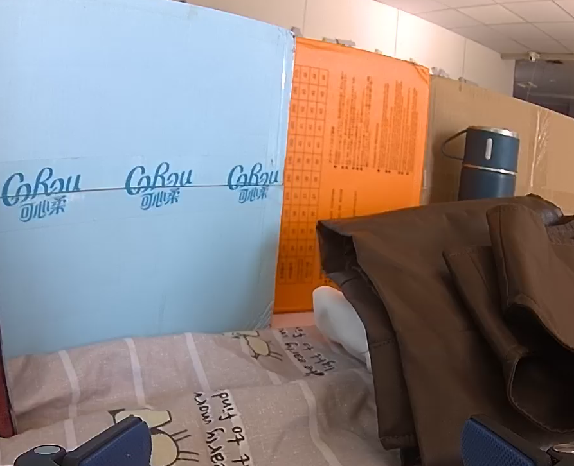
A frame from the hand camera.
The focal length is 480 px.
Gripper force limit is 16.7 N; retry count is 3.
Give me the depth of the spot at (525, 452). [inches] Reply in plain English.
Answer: The depth of the spot at (525, 452) is 3.6 inches.
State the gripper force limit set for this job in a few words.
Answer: 16.7 N
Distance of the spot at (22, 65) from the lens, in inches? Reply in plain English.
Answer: The range from the camera to the spot at (22, 65) is 10.1 inches.
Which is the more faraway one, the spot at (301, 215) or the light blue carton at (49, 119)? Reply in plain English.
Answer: Out of the spot at (301, 215) and the light blue carton at (49, 119), the one further from the camera is the spot at (301, 215).
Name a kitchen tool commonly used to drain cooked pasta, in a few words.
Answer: A colander
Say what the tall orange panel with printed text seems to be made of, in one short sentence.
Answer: It seems to be made of cardboard.
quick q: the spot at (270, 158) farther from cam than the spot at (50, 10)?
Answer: Yep
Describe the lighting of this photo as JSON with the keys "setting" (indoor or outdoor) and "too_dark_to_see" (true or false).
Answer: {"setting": "indoor", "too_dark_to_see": false}
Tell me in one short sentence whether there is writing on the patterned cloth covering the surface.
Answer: Yes, there is dark writing on the cloth.
